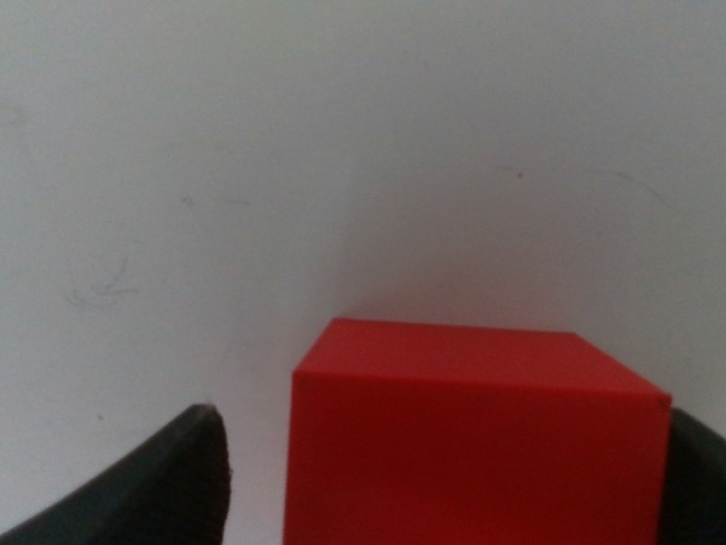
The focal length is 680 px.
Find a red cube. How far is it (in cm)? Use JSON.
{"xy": [478, 436], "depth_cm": 9.5}
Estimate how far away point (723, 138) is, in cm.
13.6
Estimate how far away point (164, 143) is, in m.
0.136
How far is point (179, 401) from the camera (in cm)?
13.9
